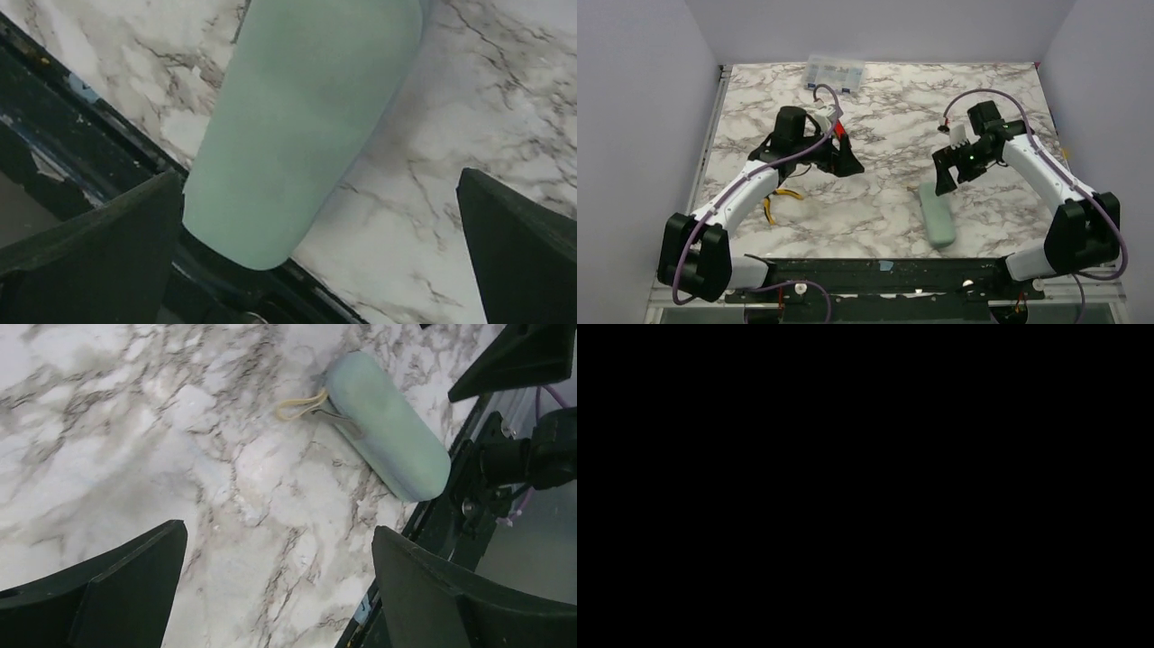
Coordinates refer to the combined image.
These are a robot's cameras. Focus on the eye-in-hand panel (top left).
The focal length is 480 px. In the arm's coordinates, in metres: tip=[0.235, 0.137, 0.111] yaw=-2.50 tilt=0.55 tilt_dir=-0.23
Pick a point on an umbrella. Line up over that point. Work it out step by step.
Umbrella: pixel (304, 91)
Going straight down, the gripper lands at: (372, 110)
Gap right in the picture ≈ -0.028 m
Gap up in the picture ≈ 0.008 m
Picture right, in the arm's axes = (cos(yaw), sin(yaw)) = (cos(-2.50), sin(-2.50)) = (-0.801, -0.598)
Picture up, in the arm's axes = (-sin(yaw), cos(yaw)) = (0.598, -0.801)
Move = gap right × picture right + gap up × picture up = -0.028 × (-0.801, -0.598) + 0.008 × (0.598, -0.801) = (0.027, 0.010) m
Goal = tip + move = (0.235, 0.137) + (0.027, 0.010) = (0.262, 0.147) m
Length of the move = √(0.027² + 0.010²) = 0.029 m
Lined up before the move (within 0.02 m)? 0.029 ≥ 0.02, so no
